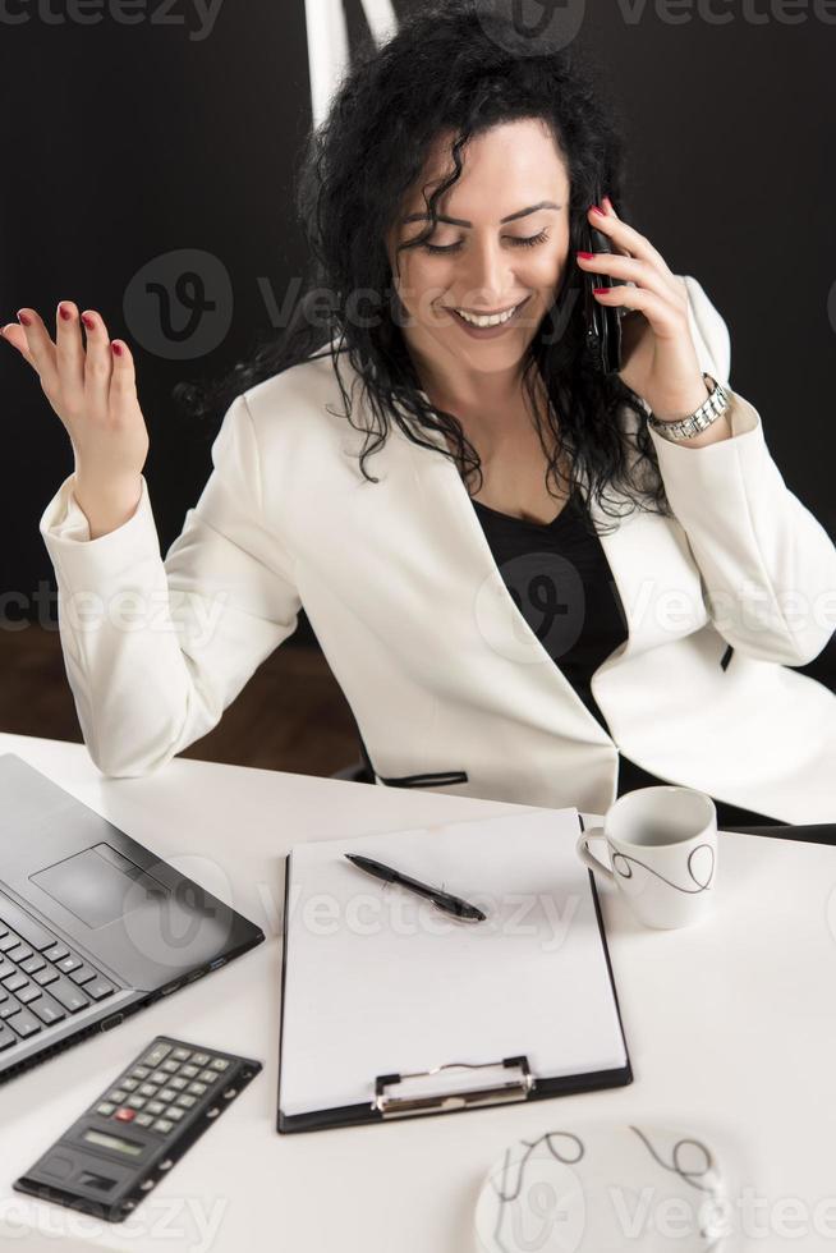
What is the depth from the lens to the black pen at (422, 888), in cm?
100.8
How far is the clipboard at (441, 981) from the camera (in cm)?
92.1
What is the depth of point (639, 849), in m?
0.951
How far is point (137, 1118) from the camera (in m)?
0.832
